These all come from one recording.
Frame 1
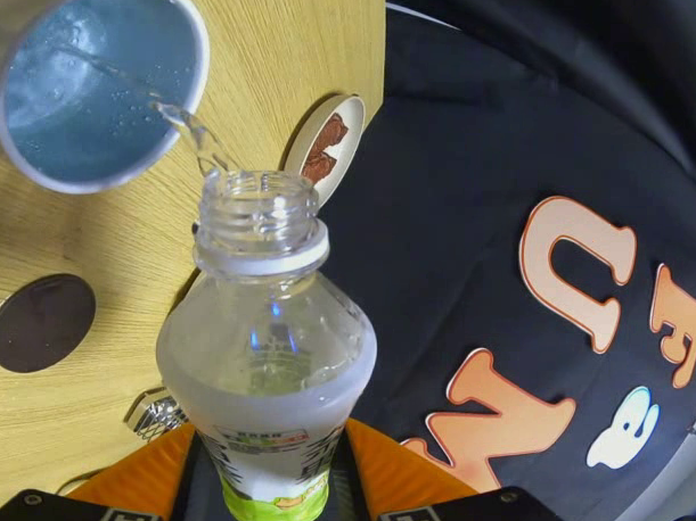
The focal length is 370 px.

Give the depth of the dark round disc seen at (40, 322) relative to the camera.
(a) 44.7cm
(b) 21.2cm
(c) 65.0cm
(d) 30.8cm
b
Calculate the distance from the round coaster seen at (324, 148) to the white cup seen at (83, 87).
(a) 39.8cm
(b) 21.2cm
a
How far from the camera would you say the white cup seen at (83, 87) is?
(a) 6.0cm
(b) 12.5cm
b
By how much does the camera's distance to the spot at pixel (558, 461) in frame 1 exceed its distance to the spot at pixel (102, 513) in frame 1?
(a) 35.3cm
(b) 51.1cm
b
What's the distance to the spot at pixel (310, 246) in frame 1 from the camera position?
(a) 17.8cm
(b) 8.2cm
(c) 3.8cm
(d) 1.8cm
b
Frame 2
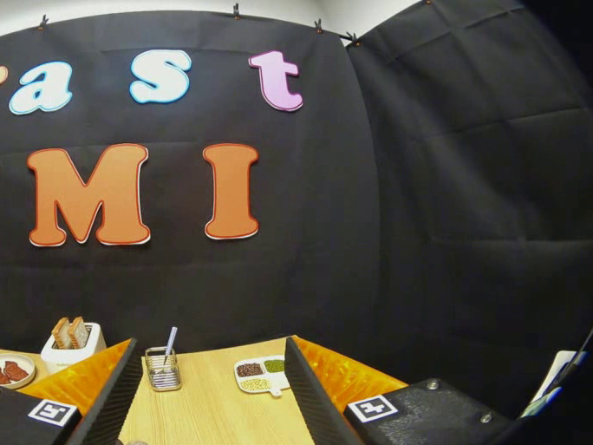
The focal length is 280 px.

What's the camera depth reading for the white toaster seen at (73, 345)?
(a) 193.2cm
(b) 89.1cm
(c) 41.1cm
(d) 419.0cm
c
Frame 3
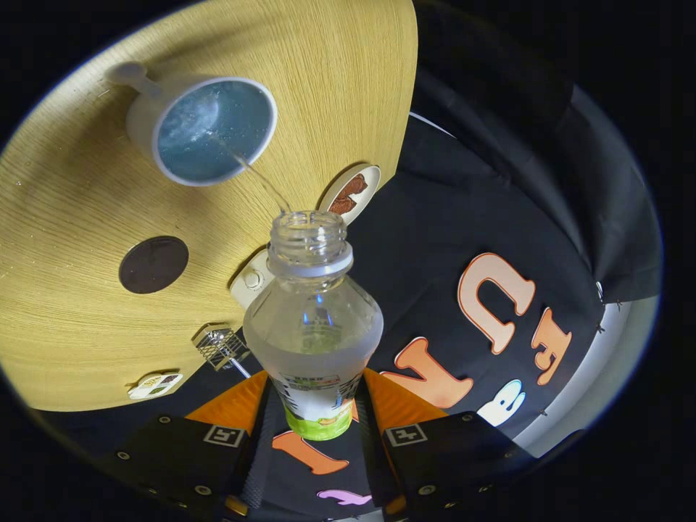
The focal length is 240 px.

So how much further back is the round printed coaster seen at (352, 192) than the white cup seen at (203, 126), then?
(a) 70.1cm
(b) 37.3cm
b
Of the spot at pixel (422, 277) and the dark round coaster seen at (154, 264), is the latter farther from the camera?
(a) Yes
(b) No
b
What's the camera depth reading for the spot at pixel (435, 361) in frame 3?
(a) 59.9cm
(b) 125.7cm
a
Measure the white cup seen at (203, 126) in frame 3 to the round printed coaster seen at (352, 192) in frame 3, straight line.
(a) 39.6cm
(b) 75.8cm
a
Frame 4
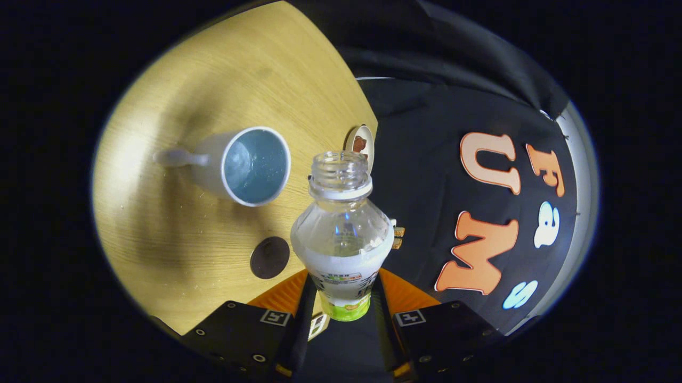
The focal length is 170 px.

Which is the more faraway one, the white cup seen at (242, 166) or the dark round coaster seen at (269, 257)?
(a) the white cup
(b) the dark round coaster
b
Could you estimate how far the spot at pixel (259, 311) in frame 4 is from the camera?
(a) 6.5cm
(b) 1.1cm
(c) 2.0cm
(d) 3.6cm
a
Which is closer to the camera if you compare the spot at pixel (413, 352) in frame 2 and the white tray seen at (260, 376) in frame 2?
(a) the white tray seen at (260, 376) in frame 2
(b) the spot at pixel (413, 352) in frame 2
a
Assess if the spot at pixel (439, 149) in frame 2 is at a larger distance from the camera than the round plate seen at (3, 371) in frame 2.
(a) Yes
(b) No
a
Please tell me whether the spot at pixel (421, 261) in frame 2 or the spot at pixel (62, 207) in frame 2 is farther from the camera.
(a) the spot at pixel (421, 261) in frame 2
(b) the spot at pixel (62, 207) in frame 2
a
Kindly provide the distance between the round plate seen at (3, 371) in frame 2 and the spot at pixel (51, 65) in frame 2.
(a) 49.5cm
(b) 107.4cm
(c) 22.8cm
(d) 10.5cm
b
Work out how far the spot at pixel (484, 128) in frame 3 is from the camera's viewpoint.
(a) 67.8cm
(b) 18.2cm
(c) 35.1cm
a
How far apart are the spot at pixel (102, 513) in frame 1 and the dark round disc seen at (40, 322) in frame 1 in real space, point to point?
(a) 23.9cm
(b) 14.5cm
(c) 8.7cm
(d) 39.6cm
a
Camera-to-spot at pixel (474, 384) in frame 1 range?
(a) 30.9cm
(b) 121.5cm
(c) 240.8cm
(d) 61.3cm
d
